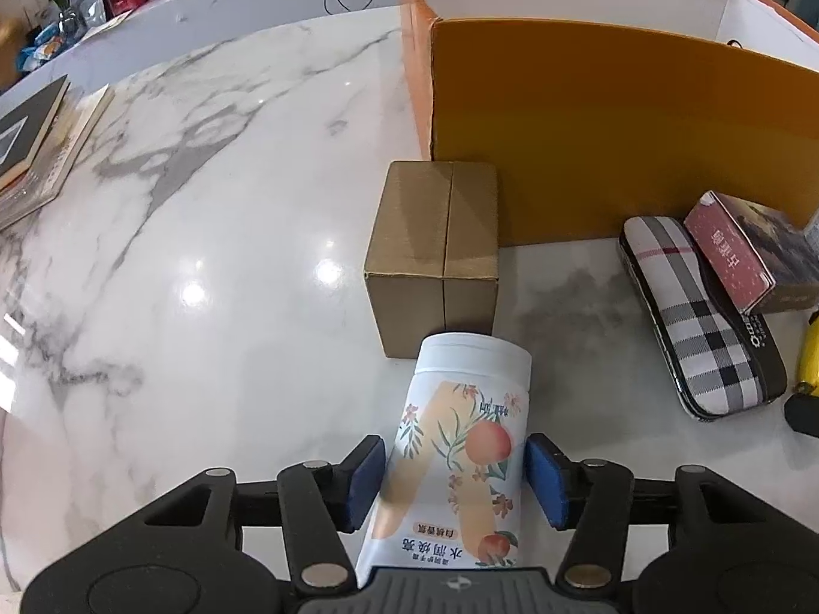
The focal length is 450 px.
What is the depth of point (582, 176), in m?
0.180
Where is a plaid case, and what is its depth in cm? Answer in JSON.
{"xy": [717, 369], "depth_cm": 16.2}
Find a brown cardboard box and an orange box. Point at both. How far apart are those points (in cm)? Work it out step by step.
Brown cardboard box: at (431, 272), depth ≈ 13.9 cm
Orange box: at (620, 83), depth ≈ 14.0 cm
Offset across the image ≈ 10.2 cm
Depth offset = 14.0 − 13.9 = 0.1 cm
Total distance = √(offset across the image² + depth offset²) = √(10.2² + 0.1²) = 10.2 cm
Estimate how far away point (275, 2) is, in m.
1.156
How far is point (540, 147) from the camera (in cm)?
16.4
